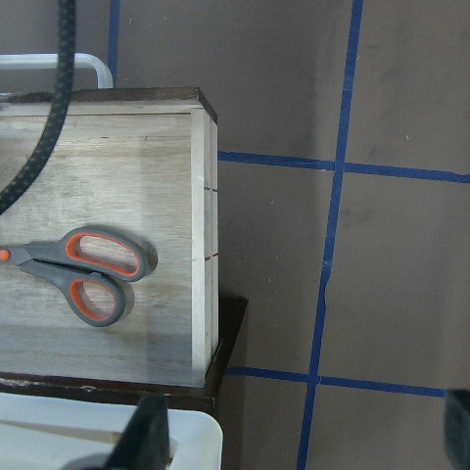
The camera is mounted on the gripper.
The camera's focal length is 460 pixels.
> How much should the hand move up or down, in its own frame, to line up with the scissors?
Up by 1.3 centimetres.
> Sideways adjustment for the scissors?
Left by 16.4 centimetres.
> Find the distance between the scissors and the camera.
37.2 centimetres.
